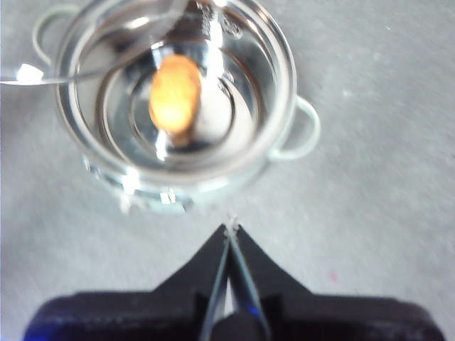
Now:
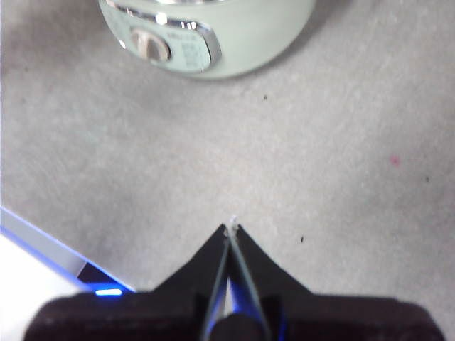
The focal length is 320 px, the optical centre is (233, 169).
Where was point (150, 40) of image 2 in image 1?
[133, 202]
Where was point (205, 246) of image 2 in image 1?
on the gripper
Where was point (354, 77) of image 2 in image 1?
[304, 201]
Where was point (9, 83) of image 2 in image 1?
out of view
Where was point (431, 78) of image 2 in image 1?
[365, 204]
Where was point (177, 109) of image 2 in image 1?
[149, 227]
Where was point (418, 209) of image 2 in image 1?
hidden
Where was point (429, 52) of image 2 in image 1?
[365, 180]
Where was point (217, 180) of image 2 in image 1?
hidden
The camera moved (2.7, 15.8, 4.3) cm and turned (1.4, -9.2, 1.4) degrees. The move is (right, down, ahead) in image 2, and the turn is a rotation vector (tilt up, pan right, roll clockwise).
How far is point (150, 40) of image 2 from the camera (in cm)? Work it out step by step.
In image 1: (133, 202)
Lens distortion: small
Without the rotation = (133, 202) rotated by (-1.4, 9.2, -1.4) degrees = (188, 210)
Disparity in y = 210 - 40 = 170 px
Pixels from centre = 210 - 169 = 41 px
Depth = (focal length · move down - pixels from centre · move ahead) / disparity = (320 · 15.8 - 41 · 4.3) / 170 = (5056 - 176.3) / 170 = 4879.7 / 170 = 28.7 cm
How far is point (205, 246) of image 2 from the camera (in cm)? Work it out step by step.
In image 1: it moves with the camera, so can't triangulate
Depth ≈ 10.6 cm
